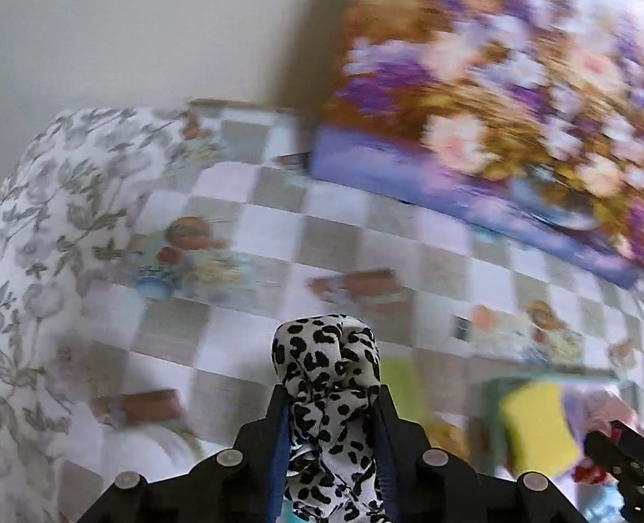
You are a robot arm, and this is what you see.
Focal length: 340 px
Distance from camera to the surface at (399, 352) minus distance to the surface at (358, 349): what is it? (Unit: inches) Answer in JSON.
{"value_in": 7.7}
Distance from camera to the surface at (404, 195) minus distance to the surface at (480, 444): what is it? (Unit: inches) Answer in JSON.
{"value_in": 4.7}
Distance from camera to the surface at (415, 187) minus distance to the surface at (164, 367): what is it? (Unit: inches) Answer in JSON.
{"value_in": 4.5}
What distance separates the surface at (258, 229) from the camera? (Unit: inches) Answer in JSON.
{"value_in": 13.9}
